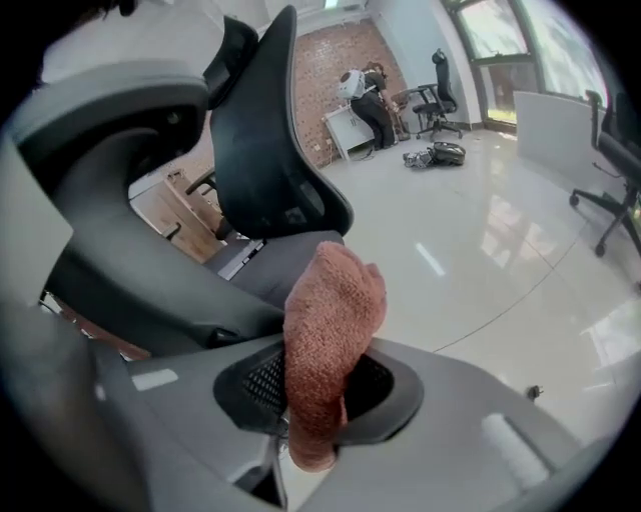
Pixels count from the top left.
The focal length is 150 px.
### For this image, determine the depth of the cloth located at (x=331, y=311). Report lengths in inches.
~3 in

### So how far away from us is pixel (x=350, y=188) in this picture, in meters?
~1.42 m

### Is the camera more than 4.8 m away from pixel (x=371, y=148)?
No

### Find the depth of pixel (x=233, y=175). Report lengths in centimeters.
~38 cm

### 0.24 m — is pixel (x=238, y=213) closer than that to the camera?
No

